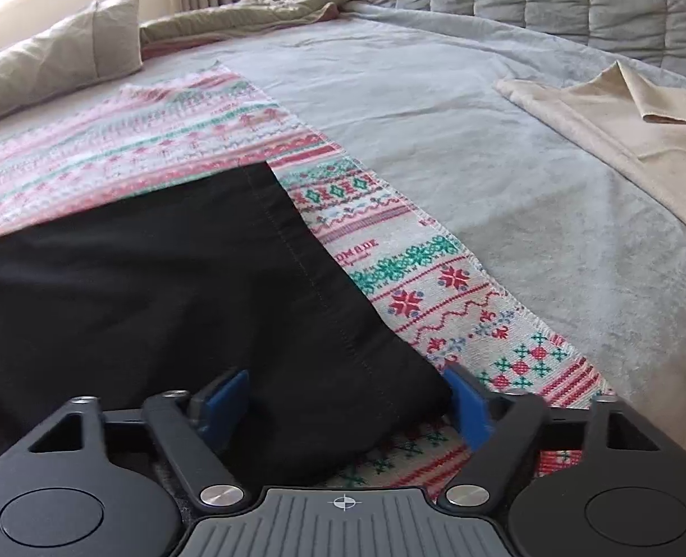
blanket position in the image	[429, 277]
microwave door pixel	Microwave door not visible
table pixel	Not in view
pixel [422, 399] depth from viewpoint (meters)	0.127
line length pixel [393, 21] to the beige cloth near [670, 154] (meters)	0.782
grey sheet (x, y)	[457, 120]
pixel [465, 278] ↔ pixel [263, 73] distance (meters)	0.498
